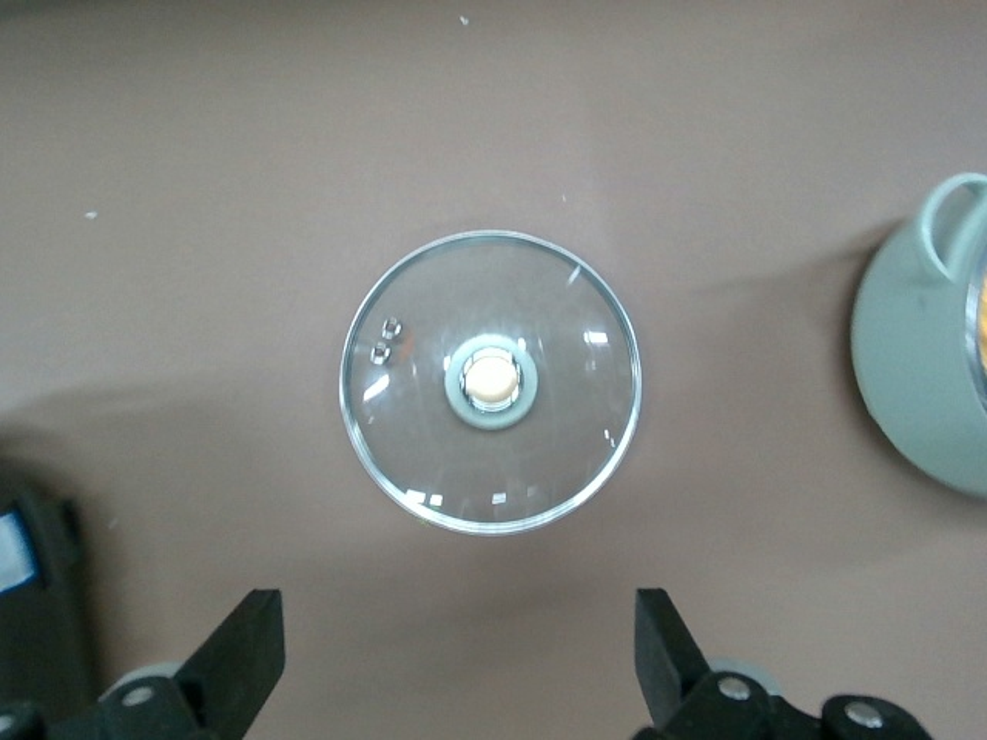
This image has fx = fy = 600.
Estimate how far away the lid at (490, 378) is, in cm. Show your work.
Actual size ≈ 24.3 cm
Edge pixels: (490, 232), (490, 534)
Size in pixels = 534 − 232 = 302 px
Depth = focal length × actual size / size in pixels = 600 × 24.3 / 302 = 48.3 cm
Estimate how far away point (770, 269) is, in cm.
49.5
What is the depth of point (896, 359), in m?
0.43
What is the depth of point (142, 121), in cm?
47.9
